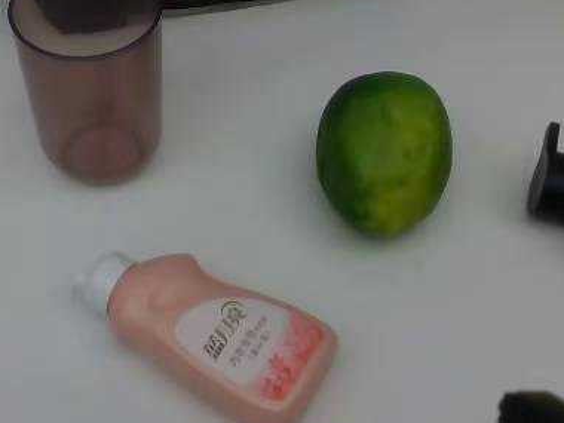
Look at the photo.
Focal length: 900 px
Operator: Estimate the real-world distance between the pink soap bottle @ [245, 351] and the green fruit @ [383, 138]. Report lengths in millimetres.
Robot: ~118 mm
Operator: Tell me how wide the pink soap bottle is. Report lengths in millimetres.
Robot: ~46 mm
Operator: How wide is the green fruit from the gripper's point of view? Report lengths in millimetres.
Robot: ~62 mm
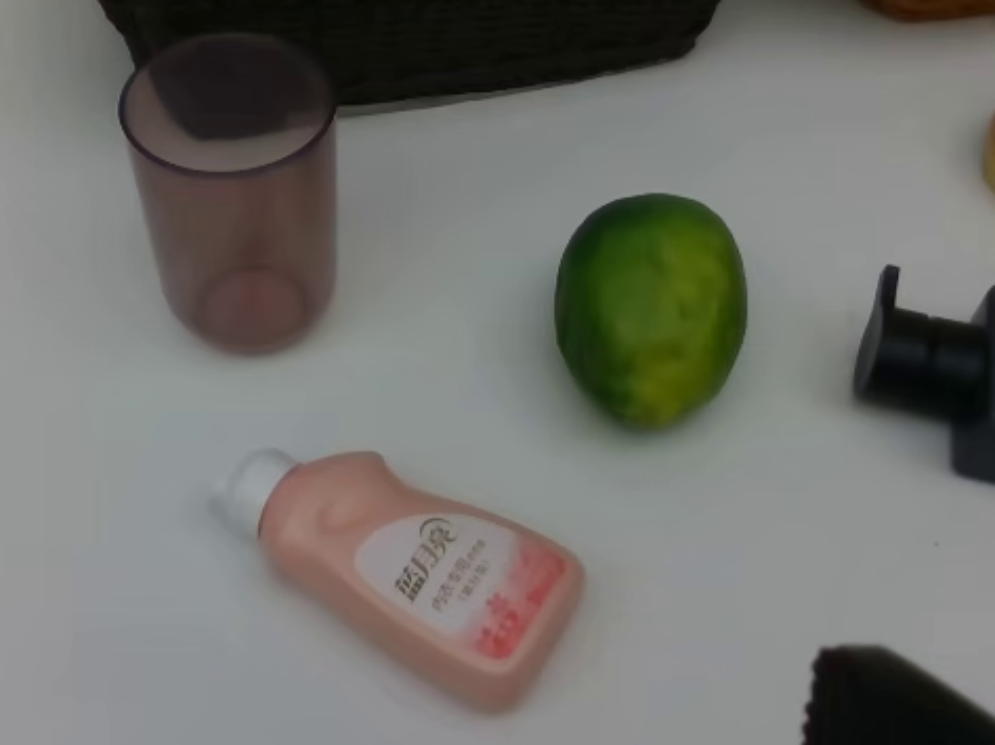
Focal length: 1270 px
Operator: Estimate the real-world distance between the green fruit @ [649, 288] and the mauve cup @ [229, 114]. Report lengths in millimetres.
Robot: ~152 mm
Operator: Tell me how wide the mauve cup is. Report lengths in millimetres.
Robot: ~63 mm
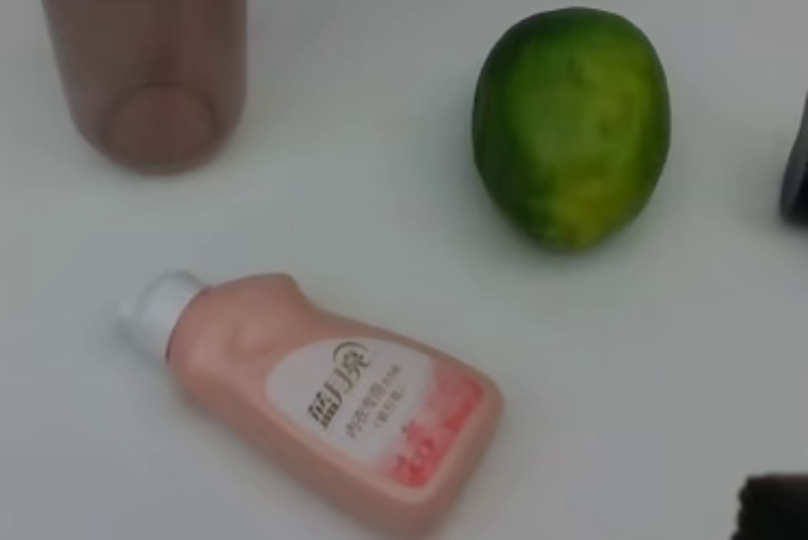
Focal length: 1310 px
Operator: Estimate the real-world distance between the green fruit @ [570, 100] and the pink soap bottle @ [378, 419]. Report lengths in millimetres.
Robot: ~119 mm
